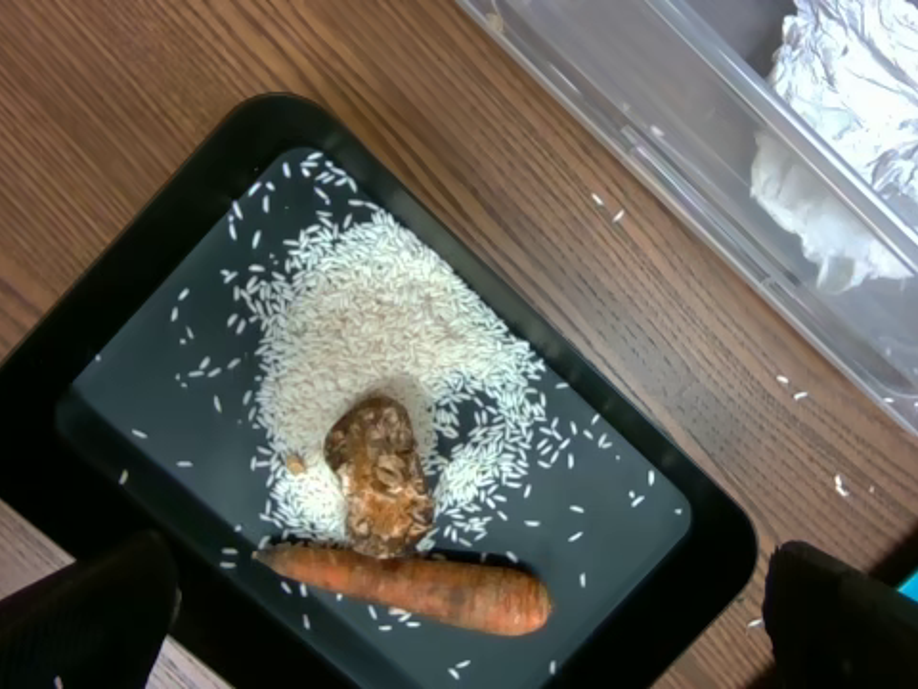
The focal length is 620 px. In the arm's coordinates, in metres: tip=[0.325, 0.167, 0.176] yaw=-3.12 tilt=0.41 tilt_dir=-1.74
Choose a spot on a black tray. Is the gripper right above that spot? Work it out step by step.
Black tray: pixel (56, 410)
Going straight down, the gripper lands at: (437, 401)
Offset right in the picture ≈ -0.161 m
Offset up in the picture ≈ -0.004 m
Picture right, in the arm's axes = (cos(yaw), sin(yaw)) = (cos(-3.12), sin(-3.12)) = (-1.000, -0.022)
Picture up, in the arm's axes = (-sin(yaw), cos(yaw)) = (0.022, -1.000)
Move = offset right * picture right + offset up * picture up = -0.161 * (-1.000, -0.022) + (-0.004) * (0.022, -1.000) = (0.161, 0.008) m
Goal = tip + move = (0.325, 0.167) + (0.161, 0.008) = (0.486, 0.175) m
Distance to move = sqrt(0.161^2 + 0.008^2) = 0.161 m
Lined up (within 0.02 m)? 0.161 >= 0.02, so no
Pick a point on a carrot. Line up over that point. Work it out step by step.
Carrot: pixel (490, 600)
Going straight down, the gripper lands at: (437, 401)
Offset right in the picture ≈ 0.022 m
Offset up in the picture ≈ -0.080 m
Picture right, in the arm's axes = (cos(yaw), sin(yaw)) = (cos(-3.12), sin(-3.12)) = (-1.000, -0.022)
Picture up, in the arm's axes = (-sin(yaw), cos(yaw)) = (0.022, -1.000)
Move = offset right * picture right + offset up * picture up = 0.022 * (-1.000, -0.022) + (-0.080) * (0.022, -1.000) = (-0.024, 0.080) m
Goal = tip + move = (0.325, 0.167) + (-0.024, 0.080) = (0.301, 0.247) m
Distance to move = sqrt((-0.024)^2 + 0.080^2) = 0.084 m
Lined up before the move (within 0.02 m)? 0.084 >= 0.02, so no
